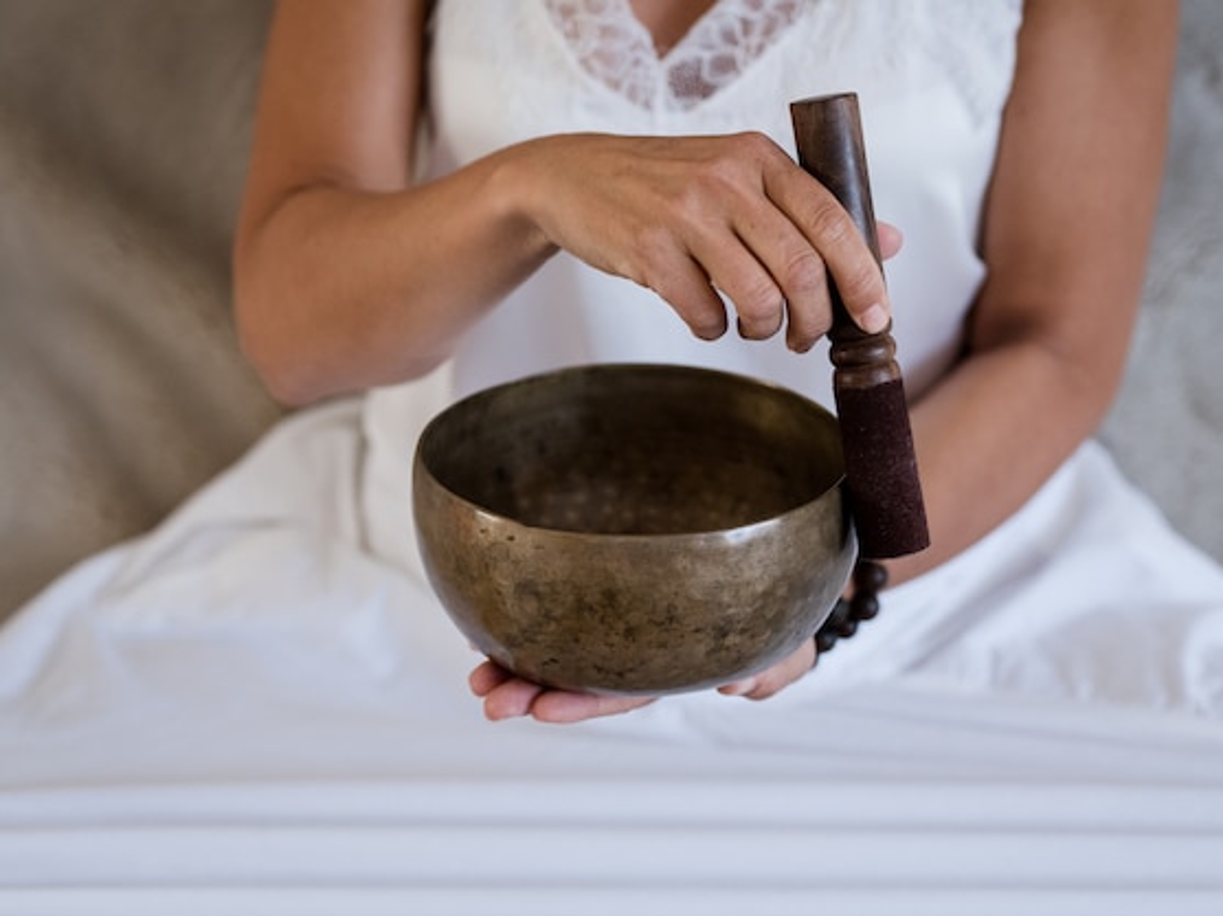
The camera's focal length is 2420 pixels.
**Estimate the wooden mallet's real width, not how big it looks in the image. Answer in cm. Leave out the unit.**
2.5

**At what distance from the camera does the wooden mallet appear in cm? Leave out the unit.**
95.1

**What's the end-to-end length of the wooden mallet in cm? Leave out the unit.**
18.2

